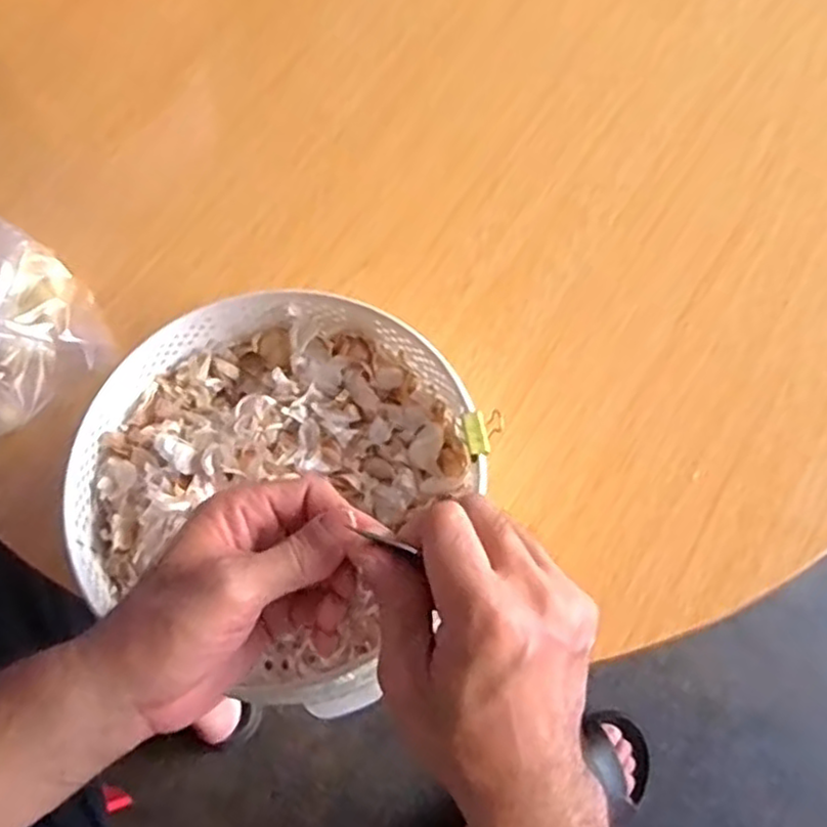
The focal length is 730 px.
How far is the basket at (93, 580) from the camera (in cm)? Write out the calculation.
Edge pixels: (365, 302), (236, 696)
Actual size ≈ 25.1 cm
Size in pixels = √((365 - 236)² + (696 - 302)²) = 415 px
Distance = focal length × actual size / size in pixels = 730 × 25.1 / 415 = 44.2 cm
